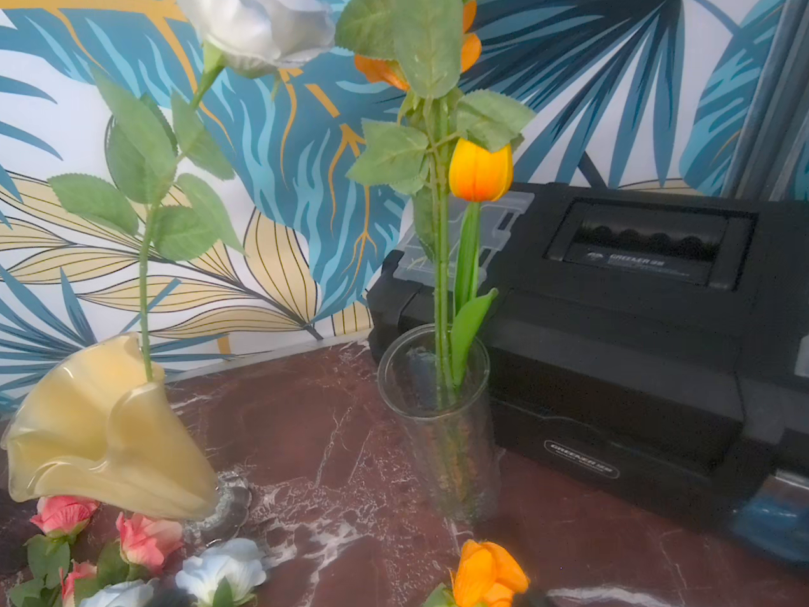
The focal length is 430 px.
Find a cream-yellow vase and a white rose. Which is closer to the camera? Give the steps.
Cream-yellow vase: at (65, 437), depth ≈ 39.4 cm
White rose: at (268, 26), depth ≈ 18.7 cm
Compare the depths: 18.7 < 39.4
Answer: white rose
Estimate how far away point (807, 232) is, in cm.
29.0
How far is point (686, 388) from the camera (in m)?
0.266
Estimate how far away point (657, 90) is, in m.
0.424
